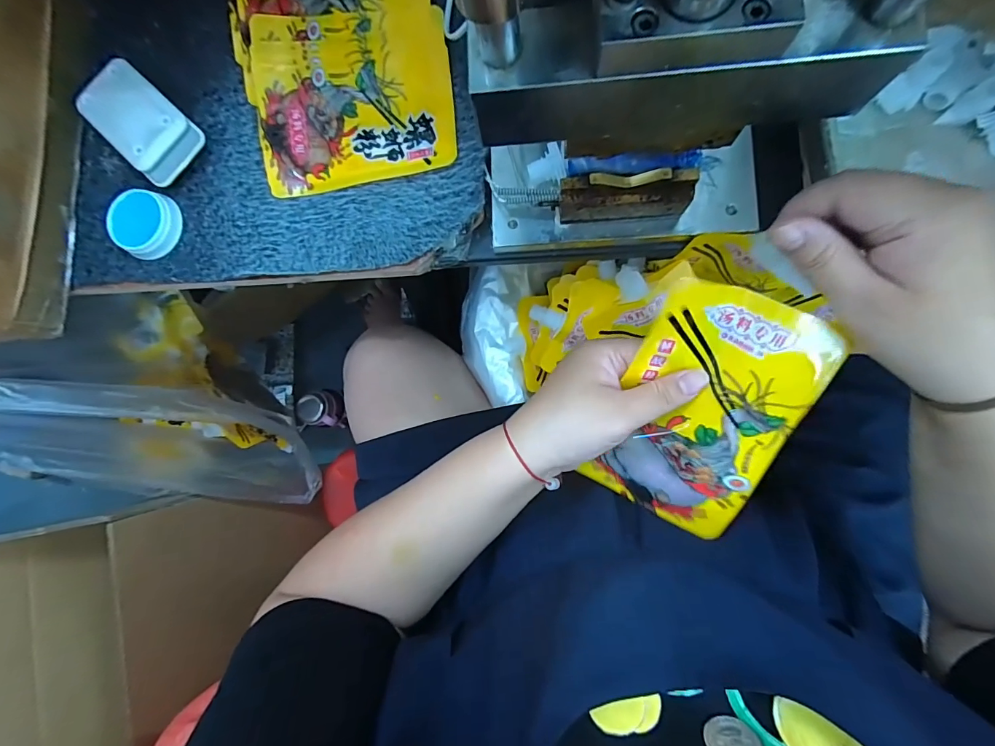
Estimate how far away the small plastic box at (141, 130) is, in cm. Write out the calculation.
Edges: (92, 79), (187, 167)
Physical span: about 12.1 cm
Apparent span = sqrt((187 - 92)^2 + (167 - 79)^2) = 129 px
Focal length: about 430 px
Distance from the camera = focal length * physical span / apparent span = 430 * 12.1 / 129 = 40.3 cm
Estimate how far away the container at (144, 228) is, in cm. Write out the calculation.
Edges: (105, 224), (184, 224)
Physical span: about 7.3 cm
Apparent span = 184 - 105 = 79 px
Distance from the camera = focal length * physical span / apparent span = 430 * 7.3 / 79 = 39.7 cm
